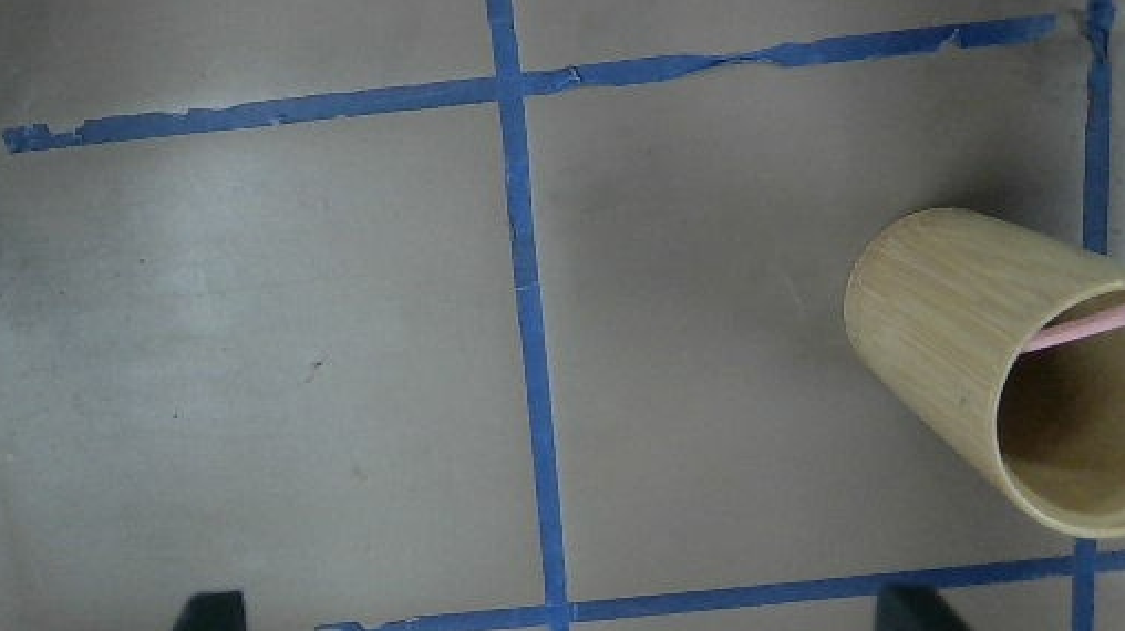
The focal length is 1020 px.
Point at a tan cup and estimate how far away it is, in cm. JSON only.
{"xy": [1072, 428], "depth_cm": 37.1}
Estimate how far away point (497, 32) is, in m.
0.412
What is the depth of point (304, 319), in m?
0.438
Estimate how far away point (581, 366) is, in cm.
44.2
